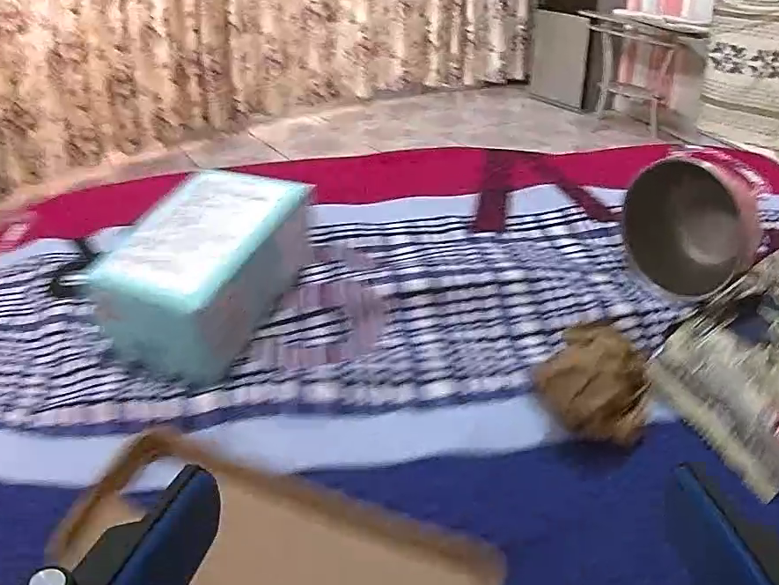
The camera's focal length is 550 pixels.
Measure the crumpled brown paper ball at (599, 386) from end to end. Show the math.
Physical size ≈ 4.4 cm
Edge pixels: (564, 431), (634, 344)
Apparent size = √((634 - 564)² + (431 - 344)²) = 112 px
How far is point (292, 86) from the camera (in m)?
2.200
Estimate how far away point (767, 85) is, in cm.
157.7
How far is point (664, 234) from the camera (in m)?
0.299
